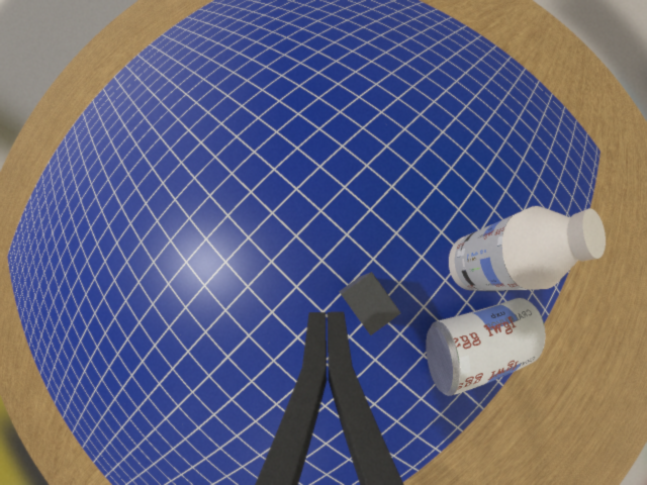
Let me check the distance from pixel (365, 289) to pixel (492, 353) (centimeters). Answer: 13 cm
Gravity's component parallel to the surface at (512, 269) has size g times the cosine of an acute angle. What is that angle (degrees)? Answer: 0°
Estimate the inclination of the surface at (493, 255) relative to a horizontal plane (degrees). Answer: 90°
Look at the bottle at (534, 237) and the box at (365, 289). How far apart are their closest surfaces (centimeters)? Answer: 9 cm
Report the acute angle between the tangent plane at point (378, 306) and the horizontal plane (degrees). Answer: 0°
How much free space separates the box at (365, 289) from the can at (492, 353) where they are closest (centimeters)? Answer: 5 cm
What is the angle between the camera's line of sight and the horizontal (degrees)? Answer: 80°
